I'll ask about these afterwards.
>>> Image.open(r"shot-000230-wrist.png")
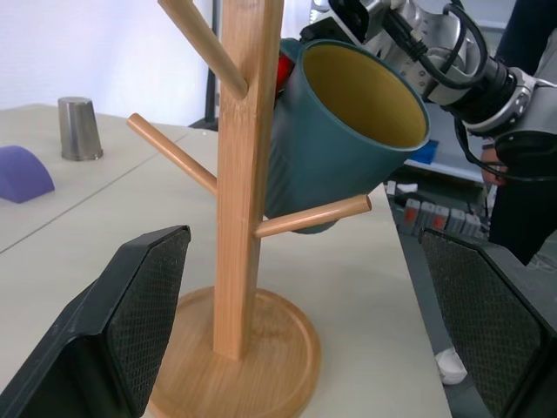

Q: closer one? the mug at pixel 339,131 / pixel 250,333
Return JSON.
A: {"answer": "mug at pixel 339,131"}
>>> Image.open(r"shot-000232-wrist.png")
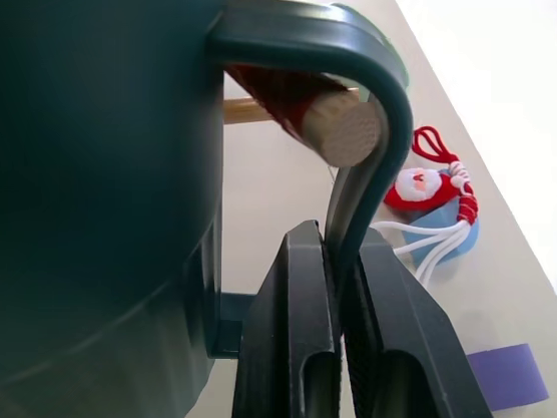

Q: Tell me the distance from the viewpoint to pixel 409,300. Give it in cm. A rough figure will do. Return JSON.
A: {"answer_cm": 7}
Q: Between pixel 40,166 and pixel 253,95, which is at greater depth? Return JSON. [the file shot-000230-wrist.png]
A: {"answer": "pixel 40,166"}
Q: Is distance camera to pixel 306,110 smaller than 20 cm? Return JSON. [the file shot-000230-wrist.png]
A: {"answer": true}
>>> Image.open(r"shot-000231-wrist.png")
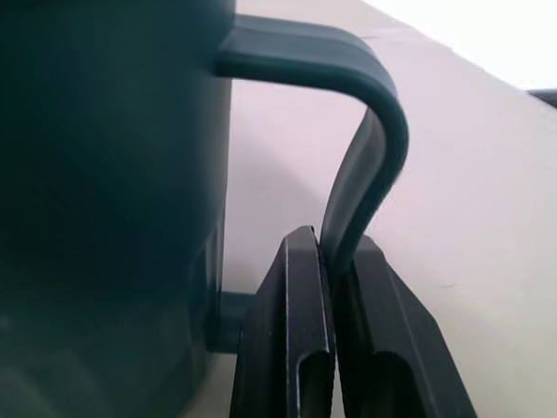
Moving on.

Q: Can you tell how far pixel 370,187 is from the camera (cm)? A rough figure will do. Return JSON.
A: {"answer_cm": 6}
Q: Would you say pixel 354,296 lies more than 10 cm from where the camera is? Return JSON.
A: {"answer": false}
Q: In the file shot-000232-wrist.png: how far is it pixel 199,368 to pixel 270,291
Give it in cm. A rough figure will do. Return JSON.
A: {"answer_cm": 5}
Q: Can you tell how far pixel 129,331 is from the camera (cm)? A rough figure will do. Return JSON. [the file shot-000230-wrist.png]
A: {"answer_cm": 6}
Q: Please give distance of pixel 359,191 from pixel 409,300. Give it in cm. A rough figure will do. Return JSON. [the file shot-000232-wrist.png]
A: {"answer_cm": 2}
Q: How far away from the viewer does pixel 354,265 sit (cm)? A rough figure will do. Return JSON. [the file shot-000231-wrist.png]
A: {"answer_cm": 7}
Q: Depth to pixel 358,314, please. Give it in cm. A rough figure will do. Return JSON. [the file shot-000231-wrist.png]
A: {"answer_cm": 6}
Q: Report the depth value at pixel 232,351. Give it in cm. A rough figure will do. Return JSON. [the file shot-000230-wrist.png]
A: {"answer_cm": 23}
